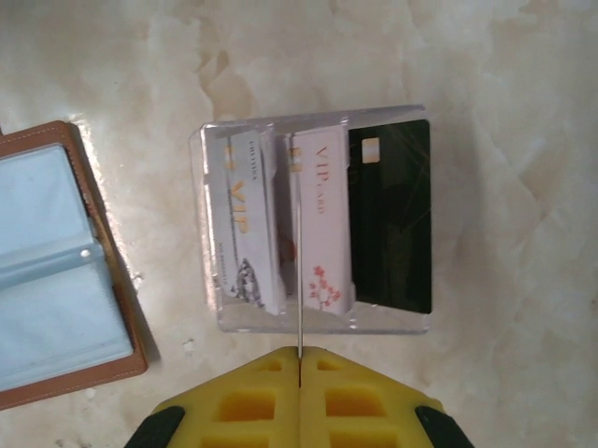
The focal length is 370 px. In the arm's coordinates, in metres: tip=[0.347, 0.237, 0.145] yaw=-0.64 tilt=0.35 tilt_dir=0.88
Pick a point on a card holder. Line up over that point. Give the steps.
Card holder: at (69, 333)
Spot straight below the gripper: (296, 279)
Offset right in the picture ≈ -0.134 m
Offset up in the picture ≈ -0.039 m
Picture right, in the arm's axes = (cos(yaw), sin(yaw)) = (cos(-0.64), sin(-0.64)) = (0.802, -0.597)
Picture up, in the arm's axes = (-sin(yaw), cos(yaw)) = (0.597, 0.802)
Move = offset right * picture right + offset up * picture up = -0.134 * (0.802, -0.597) + (-0.039) * (0.597, 0.802) = (-0.131, 0.049) m
Goal = tip + move = (0.347, 0.237) + (-0.131, 0.049) = (0.216, 0.286) m
Distance to move = sqrt((-0.131)^2 + 0.049^2) = 0.140 m
Lined up already (within 0.02 m)? 0.140 >= 0.02, so no
